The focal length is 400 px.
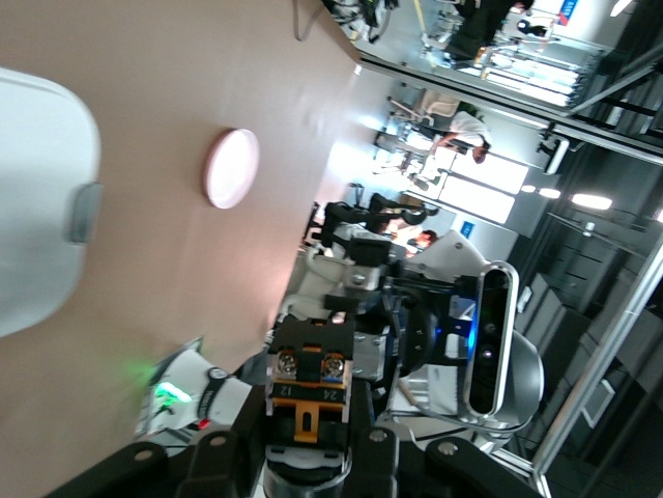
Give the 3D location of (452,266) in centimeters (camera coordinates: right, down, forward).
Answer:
(9.6, 1.0, 32.7)

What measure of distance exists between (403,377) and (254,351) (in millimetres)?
1441

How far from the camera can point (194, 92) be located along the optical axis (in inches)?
27.81

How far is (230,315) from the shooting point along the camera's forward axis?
1.262 metres

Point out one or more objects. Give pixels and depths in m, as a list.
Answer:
- switch (309, 399): 0.119 m

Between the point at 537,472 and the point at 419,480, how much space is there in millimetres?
1717

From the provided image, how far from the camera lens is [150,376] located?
3.115ft

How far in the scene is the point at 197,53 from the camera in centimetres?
67.5

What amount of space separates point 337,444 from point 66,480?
3.131ft

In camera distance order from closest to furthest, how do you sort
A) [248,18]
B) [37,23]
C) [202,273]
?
[37,23], [248,18], [202,273]

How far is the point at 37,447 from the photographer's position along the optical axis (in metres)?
0.689

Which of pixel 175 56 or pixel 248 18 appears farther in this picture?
pixel 248 18

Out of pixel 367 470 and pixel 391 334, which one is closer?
pixel 367 470

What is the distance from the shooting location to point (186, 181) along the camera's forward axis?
2.575 feet

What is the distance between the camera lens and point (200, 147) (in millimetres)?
787

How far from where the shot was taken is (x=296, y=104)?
3.640ft

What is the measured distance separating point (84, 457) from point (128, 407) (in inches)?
4.75

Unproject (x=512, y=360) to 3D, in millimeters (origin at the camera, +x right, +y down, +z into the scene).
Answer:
(157, 94, 353)
